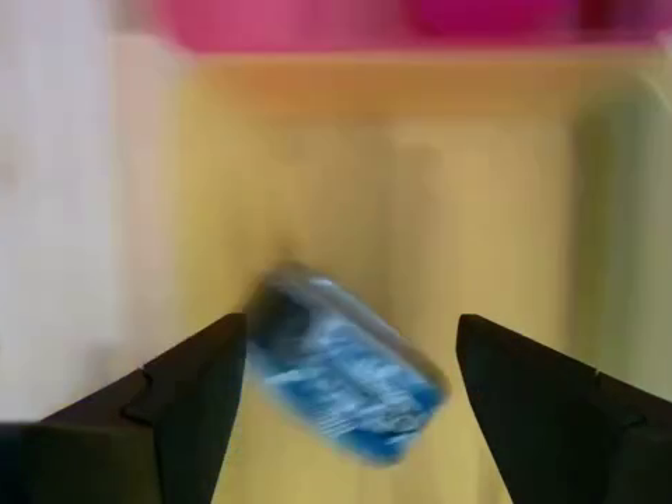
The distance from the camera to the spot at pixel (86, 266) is 0.22 m.
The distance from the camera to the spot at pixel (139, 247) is 0.22 m.
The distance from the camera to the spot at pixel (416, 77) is 0.19 m.
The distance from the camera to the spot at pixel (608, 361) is 0.22 m.
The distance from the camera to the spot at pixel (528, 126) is 0.22 m.
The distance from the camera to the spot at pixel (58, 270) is 0.22 m.
